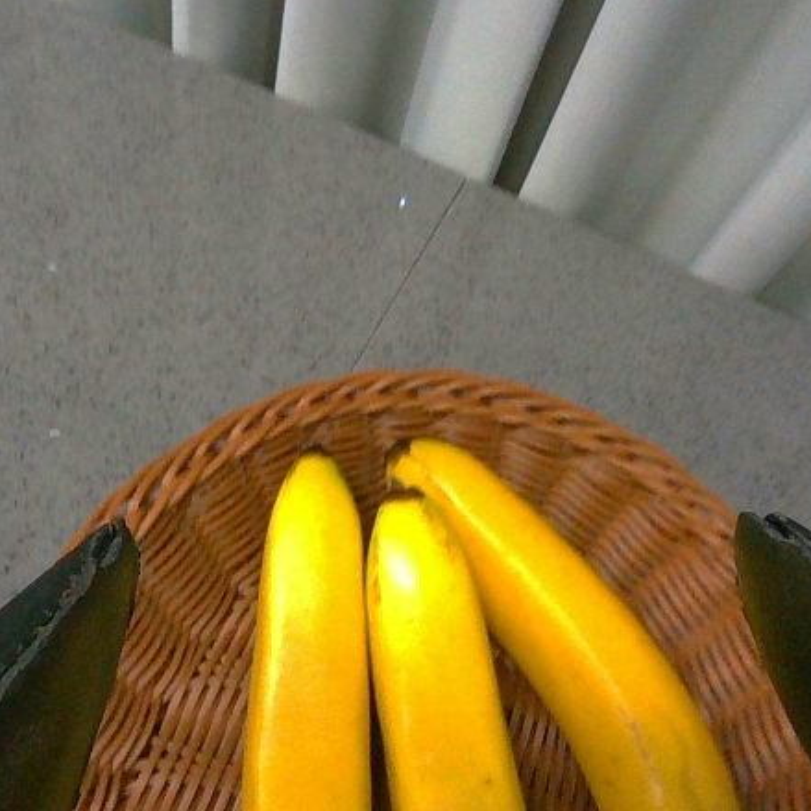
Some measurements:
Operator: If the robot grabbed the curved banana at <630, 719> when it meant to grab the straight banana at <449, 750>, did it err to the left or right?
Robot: right
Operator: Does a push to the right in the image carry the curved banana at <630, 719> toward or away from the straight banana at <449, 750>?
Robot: away from
